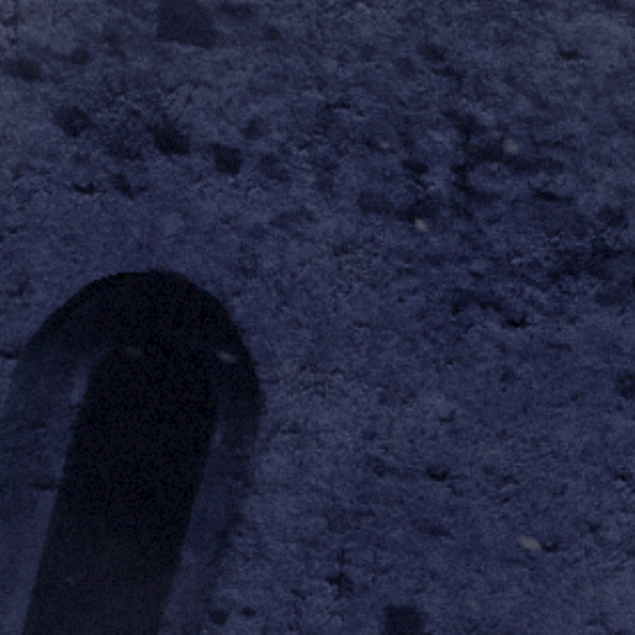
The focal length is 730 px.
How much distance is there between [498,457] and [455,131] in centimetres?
134

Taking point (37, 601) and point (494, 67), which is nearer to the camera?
point (494, 67)

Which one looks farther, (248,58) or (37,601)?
(37,601)

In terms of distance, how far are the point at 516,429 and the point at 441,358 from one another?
44 centimetres

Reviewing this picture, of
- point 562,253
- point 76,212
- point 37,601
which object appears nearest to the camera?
point 562,253

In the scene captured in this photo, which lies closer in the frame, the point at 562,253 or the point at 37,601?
the point at 562,253

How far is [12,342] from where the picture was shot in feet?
10.4

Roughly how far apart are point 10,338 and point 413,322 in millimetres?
1607

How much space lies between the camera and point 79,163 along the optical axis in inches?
123

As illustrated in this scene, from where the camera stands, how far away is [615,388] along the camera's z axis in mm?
2909

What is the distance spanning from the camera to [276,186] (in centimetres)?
304

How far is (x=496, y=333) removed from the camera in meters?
2.96

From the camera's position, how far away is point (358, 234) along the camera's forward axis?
301 cm

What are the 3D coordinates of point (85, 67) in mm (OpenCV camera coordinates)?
(-848, -937, 3111)

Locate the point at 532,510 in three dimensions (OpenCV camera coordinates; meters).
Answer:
(0.92, 0.82, 2.96)

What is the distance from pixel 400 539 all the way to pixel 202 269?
4.52 ft

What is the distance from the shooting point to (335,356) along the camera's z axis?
3.04 meters

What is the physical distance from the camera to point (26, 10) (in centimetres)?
313

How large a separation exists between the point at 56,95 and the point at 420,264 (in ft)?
5.05

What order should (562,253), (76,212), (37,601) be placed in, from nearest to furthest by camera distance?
(562,253) < (76,212) < (37,601)

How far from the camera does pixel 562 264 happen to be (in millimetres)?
2923

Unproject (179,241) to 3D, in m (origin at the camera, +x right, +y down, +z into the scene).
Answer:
(-0.52, -0.28, 3.09)

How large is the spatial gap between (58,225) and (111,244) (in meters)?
0.21
